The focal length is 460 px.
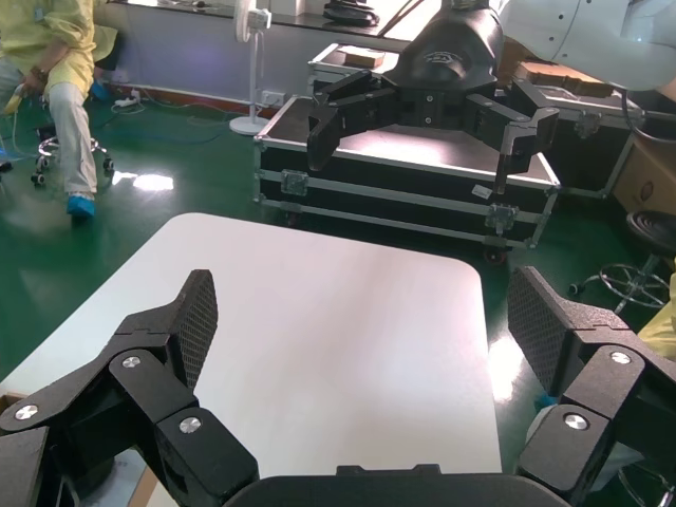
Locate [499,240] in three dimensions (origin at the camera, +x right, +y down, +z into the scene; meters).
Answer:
(0.740, -0.060, 2.124)

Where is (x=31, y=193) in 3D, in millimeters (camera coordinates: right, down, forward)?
(-1641, -319, 2419)

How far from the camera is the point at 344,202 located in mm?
2152

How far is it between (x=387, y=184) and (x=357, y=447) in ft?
5.465

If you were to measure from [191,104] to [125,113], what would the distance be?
0.557 metres

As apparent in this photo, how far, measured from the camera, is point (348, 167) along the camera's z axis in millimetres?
2056

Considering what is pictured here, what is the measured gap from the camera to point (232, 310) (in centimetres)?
65.9

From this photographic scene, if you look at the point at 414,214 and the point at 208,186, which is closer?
the point at 414,214

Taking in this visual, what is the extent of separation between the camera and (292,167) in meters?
2.092

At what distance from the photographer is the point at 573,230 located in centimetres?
259.6

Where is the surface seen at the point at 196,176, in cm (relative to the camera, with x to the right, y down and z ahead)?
(-84.9, -46.0, 275.5)

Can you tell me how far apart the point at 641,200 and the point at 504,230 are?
3.035ft

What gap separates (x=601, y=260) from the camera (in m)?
2.375

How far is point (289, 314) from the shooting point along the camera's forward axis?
661 mm

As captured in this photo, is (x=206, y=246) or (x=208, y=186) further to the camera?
(x=208, y=186)

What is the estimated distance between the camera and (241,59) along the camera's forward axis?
3.627m

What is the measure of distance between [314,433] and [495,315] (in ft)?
5.226

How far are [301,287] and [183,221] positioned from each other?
0.927ft

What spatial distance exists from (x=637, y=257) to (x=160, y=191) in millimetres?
2601

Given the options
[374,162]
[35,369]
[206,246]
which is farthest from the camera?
[374,162]

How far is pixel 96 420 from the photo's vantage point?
0.099 meters

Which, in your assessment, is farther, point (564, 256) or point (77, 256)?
point (564, 256)

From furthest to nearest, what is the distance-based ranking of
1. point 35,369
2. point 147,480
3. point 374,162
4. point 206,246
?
point 374,162, point 206,246, point 35,369, point 147,480
